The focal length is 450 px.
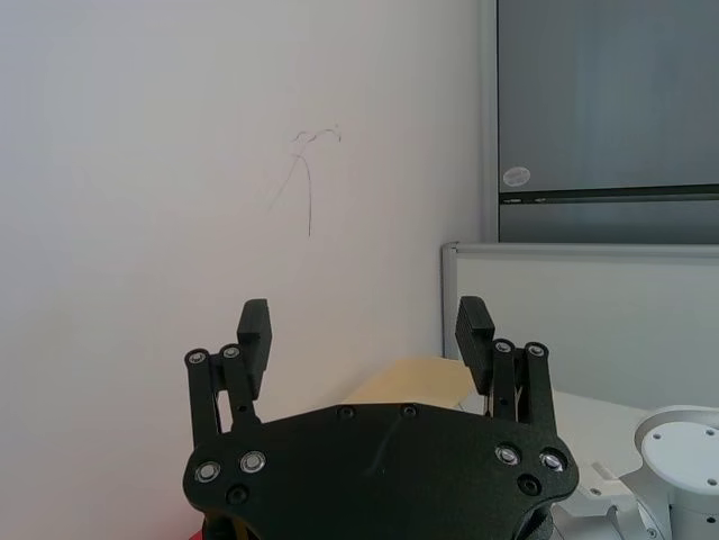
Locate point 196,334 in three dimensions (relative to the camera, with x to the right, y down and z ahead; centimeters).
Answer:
(-17.4, 6.3, 47.0)

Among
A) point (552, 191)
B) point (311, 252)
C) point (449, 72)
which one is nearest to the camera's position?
point (311, 252)

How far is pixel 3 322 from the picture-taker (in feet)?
1.081

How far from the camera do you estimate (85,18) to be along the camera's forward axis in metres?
0.360

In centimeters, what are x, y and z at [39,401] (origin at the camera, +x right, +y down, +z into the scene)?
(-25.8, 10.1, 35.3)

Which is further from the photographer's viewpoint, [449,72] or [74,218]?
[449,72]

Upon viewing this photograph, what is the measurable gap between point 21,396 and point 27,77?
244mm

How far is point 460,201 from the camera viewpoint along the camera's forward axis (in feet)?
3.380

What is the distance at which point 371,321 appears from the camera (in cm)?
75.4

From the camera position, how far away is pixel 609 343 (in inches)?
32.58

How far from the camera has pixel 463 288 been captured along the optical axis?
0.955 metres

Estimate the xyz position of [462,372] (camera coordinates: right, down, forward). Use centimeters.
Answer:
(16.0, 15.3, 69.4)

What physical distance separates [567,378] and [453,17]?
793 mm

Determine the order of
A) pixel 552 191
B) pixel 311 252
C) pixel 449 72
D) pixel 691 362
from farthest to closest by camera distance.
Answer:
pixel 552 191 > pixel 449 72 > pixel 691 362 > pixel 311 252

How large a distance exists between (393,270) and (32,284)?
0.560 metres

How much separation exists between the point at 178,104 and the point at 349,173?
0.965ft

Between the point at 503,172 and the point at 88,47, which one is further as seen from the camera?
the point at 503,172

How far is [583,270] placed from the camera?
32.57 inches

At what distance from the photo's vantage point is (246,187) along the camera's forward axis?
1.681 feet

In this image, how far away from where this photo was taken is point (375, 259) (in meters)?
0.751

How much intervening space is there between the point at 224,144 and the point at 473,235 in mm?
773

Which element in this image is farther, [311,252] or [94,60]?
[311,252]

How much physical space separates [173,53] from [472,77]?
0.804 meters
